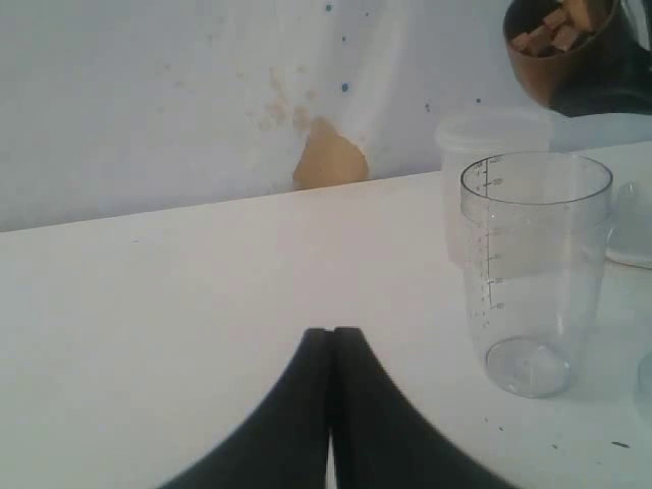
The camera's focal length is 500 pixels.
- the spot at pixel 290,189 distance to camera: 73.8 cm
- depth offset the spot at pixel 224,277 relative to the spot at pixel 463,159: 10.5 cm
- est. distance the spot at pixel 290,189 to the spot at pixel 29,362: 39.8 cm
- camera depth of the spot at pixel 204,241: 61.2 cm
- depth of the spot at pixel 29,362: 44.9 cm
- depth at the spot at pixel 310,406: 8.1 cm
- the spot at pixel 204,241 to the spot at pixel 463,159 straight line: 33.2 cm
